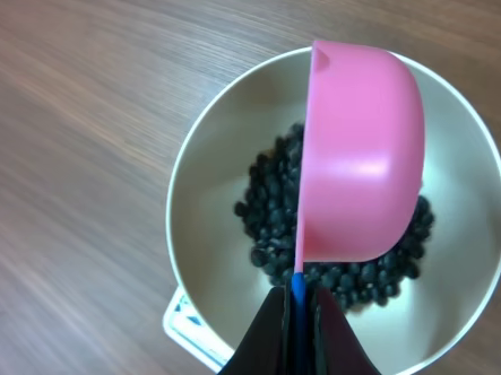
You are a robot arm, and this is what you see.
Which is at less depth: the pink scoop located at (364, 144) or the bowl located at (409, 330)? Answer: Between the pink scoop located at (364, 144) and the bowl located at (409, 330), the one closer to the camera is the pink scoop.
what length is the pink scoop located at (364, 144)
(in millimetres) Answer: The overall length of the pink scoop located at (364, 144) works out to 59 millimetres.
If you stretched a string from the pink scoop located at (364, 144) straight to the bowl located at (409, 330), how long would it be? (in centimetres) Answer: Straight-line distance, the pink scoop located at (364, 144) to the bowl located at (409, 330): 13.6 centimetres.
